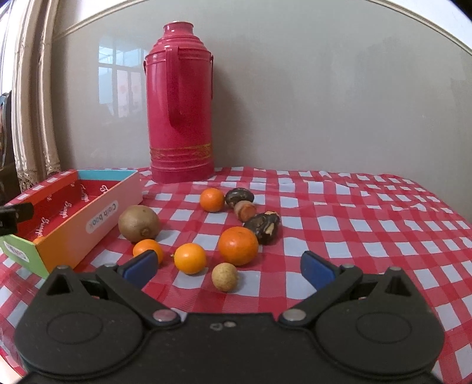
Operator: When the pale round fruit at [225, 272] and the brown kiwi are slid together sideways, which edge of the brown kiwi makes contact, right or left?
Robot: right
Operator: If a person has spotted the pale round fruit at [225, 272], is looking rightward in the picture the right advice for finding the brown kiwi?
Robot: no
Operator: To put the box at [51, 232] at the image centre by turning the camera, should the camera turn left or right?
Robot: left
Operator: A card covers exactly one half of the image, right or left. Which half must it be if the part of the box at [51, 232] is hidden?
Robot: left
